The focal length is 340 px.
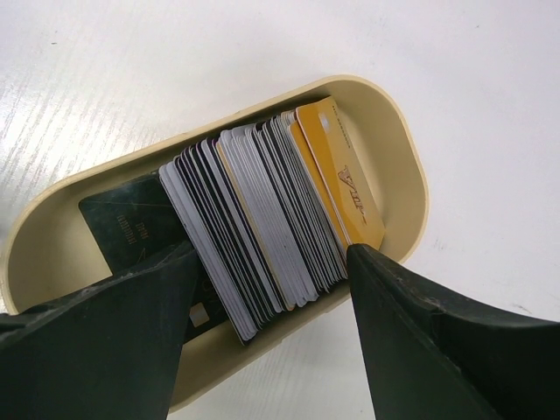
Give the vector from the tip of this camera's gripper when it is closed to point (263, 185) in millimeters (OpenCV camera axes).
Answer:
(-4, -27, 3)

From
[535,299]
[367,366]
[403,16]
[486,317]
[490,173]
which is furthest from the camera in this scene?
[535,299]

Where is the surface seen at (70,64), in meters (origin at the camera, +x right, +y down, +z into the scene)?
(-0.095, -0.064, 0.156)

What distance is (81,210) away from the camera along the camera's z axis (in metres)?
0.15

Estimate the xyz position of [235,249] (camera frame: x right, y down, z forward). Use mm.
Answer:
(-19, 19, 149)

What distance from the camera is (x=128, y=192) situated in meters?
0.15

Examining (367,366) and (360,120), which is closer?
(367,366)

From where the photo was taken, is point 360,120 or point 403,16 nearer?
point 360,120

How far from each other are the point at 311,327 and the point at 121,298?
5.98 inches

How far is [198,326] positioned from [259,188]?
3.01 inches

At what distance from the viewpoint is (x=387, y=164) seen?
7.75 inches

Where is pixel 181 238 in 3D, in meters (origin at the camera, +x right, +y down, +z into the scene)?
(-0.044, 0.015, 0.155)

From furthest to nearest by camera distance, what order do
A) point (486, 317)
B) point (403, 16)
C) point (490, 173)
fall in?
1. point (490, 173)
2. point (403, 16)
3. point (486, 317)

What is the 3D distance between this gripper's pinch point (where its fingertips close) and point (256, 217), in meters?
0.01

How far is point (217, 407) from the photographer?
0.19 metres

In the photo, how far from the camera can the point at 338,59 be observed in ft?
0.66

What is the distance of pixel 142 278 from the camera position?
3.80 inches

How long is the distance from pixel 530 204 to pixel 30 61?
14.03 inches

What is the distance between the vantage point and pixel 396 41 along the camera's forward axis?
0.710 feet

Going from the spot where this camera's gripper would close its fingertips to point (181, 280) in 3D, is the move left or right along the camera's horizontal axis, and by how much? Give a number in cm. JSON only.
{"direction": "left", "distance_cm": 3.3}

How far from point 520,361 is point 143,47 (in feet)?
0.60

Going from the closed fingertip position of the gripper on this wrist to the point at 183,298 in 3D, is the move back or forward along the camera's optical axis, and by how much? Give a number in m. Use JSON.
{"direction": "back", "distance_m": 0.022}

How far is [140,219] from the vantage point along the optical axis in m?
0.15

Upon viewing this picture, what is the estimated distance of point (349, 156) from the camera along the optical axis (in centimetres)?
16.7

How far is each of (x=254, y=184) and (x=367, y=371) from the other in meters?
0.09

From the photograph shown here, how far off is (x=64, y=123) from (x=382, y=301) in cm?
15.5

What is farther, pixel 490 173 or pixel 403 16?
pixel 490 173
